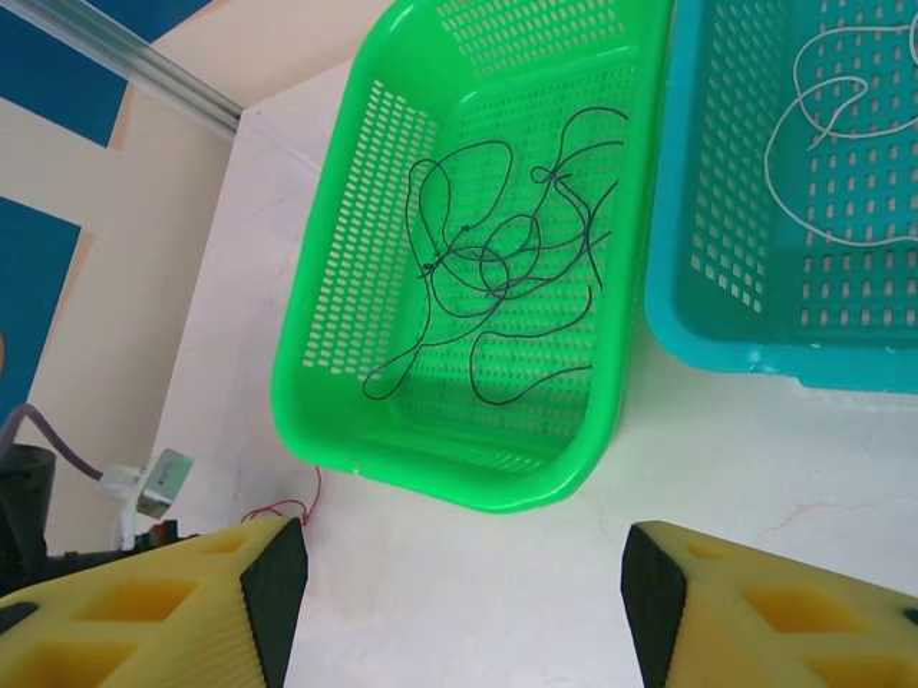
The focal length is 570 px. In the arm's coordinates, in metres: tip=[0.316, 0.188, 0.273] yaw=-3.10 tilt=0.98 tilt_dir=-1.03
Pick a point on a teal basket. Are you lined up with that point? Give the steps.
Teal basket: at (717, 215)
Going straight down, the gripper lands at: (751, 548)
Gap right in the picture: about 0.021 m, after correcting for the viewing angle (in raw pixels, the point is left of the landing spot)
Gap up in the picture: about 0.153 m
Picture right, in the arm's axes = (cos(yaw), sin(yaw)) = (cos(-3.10), sin(-3.10)) = (-0.999, -0.042)
Picture up, in the arm's axes = (-sin(yaw), cos(yaw)) = (0.042, -0.999)
Move = gap right * picture right + gap up * picture up = 0.021 * (-0.999, -0.042) + 0.153 * (0.042, -0.999) = (-0.015, -0.154) m
New position = tip + move = (0.316, 0.188) + (-0.015, -0.154) = (0.301, 0.034) m
Length of the move = sqrt((-0.015)^2 + (-0.154)^2) = 0.155 m
Lined up (within 0.02 m)? 0.155 >= 0.02, so no
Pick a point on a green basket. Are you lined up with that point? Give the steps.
Green basket: at (474, 488)
Going straight down, the gripper lands at: (751, 548)
Gap right in the picture: about -0.110 m
Gap up in the picture: about 0.030 m
Picture right, in the arm's axes = (cos(yaw), sin(yaw)) = (cos(-3.10), sin(-3.10)) = (-0.999, -0.042)
Picture up, in the arm's axes = (-sin(yaw), cos(yaw)) = (0.042, -0.999)
Move = gap right * picture right + gap up * picture up = -0.110 * (-0.999, -0.042) + 0.030 * (0.042, -0.999) = (0.111, -0.025) m
New position = tip + move = (0.316, 0.188) + (0.111, -0.025) = (0.427, 0.163) m
Length of the move = sqrt(0.111^2 + (-0.025)^2) = 0.114 m
Lined up (within 0.02 m)? 0.114 >= 0.02, so no
